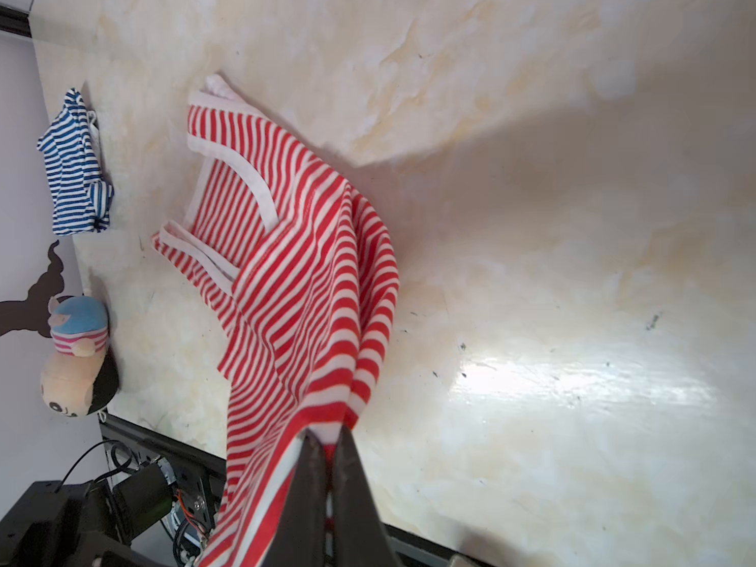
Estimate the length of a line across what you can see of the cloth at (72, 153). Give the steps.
Physical size ≈ 17.7 cm
Opposite edges: (63, 106), (87, 231)
Size in pixels = √((87 - 63)² + (231 - 106)²) = 127 px
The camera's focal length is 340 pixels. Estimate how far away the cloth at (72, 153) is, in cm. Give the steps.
Distance = focal length × physical size / size in pixels = 340 × 17.7 / 127 = 47.4 cm
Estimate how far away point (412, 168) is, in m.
0.197
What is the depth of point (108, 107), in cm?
45.7
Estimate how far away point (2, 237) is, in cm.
61.4
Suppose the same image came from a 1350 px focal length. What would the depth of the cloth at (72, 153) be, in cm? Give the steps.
Distance = focal length × physical size / size in pixels = 1350 × 17.7 / 127 = 188.1 cm
